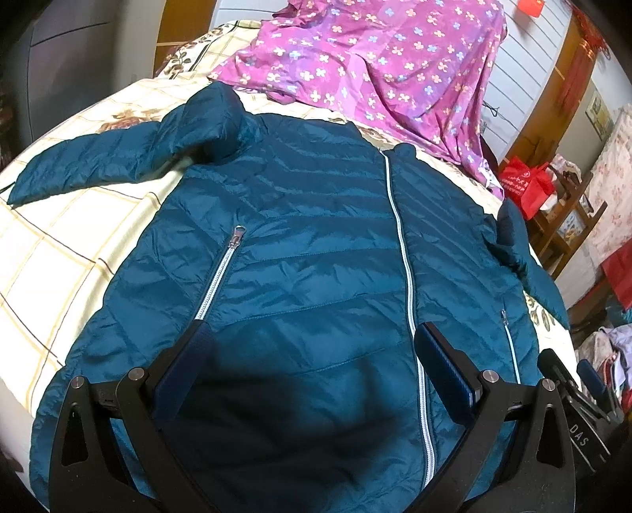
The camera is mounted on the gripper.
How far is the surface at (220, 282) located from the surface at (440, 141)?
108.4 cm

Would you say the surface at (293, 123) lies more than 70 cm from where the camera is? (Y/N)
N

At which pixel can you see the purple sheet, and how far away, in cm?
(375, 59), 72.6 cm

